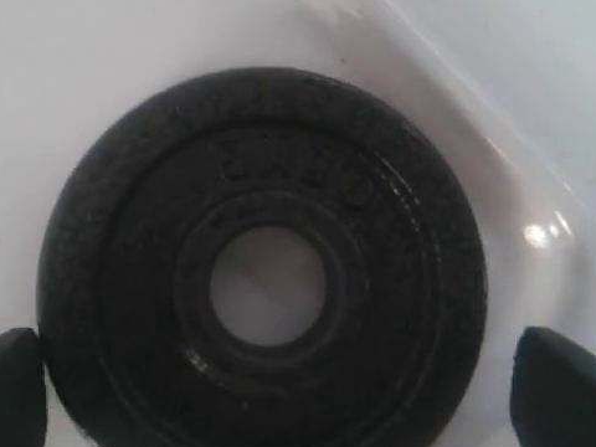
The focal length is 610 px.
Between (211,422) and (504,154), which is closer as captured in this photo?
(211,422)

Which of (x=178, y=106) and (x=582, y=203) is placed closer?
(x=178, y=106)

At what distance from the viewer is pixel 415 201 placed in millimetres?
132

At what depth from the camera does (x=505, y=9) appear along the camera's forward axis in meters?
0.161

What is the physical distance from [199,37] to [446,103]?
6.4 cm

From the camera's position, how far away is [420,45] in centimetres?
15.5

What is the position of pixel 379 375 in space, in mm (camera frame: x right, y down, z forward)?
(17, 32, 130)

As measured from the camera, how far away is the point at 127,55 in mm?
148

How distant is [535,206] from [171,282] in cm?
9.2

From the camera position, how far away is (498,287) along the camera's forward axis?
153mm

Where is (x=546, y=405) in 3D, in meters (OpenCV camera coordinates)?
(0.043, 0.031, 0.110)

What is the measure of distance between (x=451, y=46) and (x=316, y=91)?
0.154 feet

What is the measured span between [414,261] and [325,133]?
0.109 ft

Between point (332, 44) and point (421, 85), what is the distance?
0.081 ft

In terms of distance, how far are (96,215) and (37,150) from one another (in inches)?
1.35

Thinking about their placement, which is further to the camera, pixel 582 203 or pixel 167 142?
pixel 582 203

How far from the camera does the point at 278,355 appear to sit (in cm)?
12.9

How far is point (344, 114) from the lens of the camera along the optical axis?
5.18 inches

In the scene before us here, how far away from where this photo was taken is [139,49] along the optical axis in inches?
5.83

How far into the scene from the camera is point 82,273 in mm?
121

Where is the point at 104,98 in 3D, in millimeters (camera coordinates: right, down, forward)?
(-47, -30, 146)
